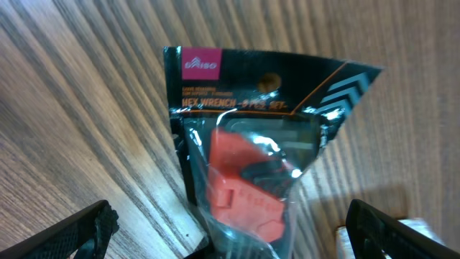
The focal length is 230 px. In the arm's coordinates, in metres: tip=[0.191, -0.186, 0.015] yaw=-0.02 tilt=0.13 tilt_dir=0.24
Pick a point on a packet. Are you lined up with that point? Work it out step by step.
Packet: at (262, 103)
Where the gripper would land: (225, 199)
Error right in the image ≈ 0.016 m
Error up in the image ≈ 0.040 m
Image right, in the arm's axes = (cos(yaw), sin(yaw)) = (cos(-0.02), sin(-0.02)) = (1.000, -0.020)
Image up, in the arm's axes = (-sin(yaw), cos(yaw)) = (0.020, 1.000)
Move = error right · image right + error up · image up = 0.016 · (1.000, -0.020) + 0.040 · (0.020, 1.000) = (0.017, 0.040) m
Target = tip + move = (0.191, -0.186) + (0.017, 0.040) = (0.208, -0.146) m
Distance to move = √(0.017² + 0.040²) = 0.043 m
Lined up (within 0.02 m)? 0.043 ≥ 0.02, so no
